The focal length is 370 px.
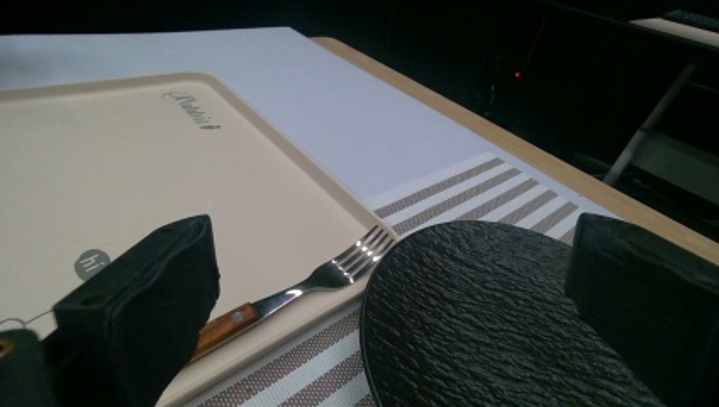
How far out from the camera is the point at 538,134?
1.792 meters

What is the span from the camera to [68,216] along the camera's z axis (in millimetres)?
258

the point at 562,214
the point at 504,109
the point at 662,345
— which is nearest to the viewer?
the point at 662,345

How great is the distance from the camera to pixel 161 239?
0.076 m

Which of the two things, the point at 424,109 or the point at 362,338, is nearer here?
the point at 362,338

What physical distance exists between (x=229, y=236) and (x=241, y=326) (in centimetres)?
8.1

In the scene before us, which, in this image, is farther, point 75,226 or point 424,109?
point 424,109

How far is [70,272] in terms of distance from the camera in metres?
0.225

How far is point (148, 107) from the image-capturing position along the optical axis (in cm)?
39.4

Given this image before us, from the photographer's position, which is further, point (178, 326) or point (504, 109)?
point (504, 109)

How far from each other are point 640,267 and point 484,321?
0.183 meters

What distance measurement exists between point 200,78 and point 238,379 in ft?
1.267

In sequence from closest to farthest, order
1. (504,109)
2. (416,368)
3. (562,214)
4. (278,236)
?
(416,368)
(278,236)
(562,214)
(504,109)

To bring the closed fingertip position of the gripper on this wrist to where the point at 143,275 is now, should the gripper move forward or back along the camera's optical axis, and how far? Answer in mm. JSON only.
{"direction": "back", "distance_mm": 49}

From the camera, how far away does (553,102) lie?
5.637 ft

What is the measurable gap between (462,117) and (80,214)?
1.507ft

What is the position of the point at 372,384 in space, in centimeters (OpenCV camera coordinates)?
(0.7, 8.9, 18.1)

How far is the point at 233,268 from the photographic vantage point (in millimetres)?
246

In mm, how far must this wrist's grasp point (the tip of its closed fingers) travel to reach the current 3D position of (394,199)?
227

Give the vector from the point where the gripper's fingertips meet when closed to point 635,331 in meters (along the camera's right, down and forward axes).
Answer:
(0.042, 0.017, -0.045)

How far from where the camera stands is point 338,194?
315 millimetres

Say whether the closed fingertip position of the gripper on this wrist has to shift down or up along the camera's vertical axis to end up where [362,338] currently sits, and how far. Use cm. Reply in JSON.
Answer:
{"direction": "down", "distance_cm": 6.6}

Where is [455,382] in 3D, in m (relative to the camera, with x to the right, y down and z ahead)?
(0.052, 0.097, 0.198)

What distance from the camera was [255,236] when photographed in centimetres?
27.2

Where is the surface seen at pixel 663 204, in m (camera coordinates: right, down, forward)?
(1.218, 0.005, 1.460)

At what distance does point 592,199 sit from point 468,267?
23.6cm

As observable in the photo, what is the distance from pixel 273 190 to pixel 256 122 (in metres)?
0.113
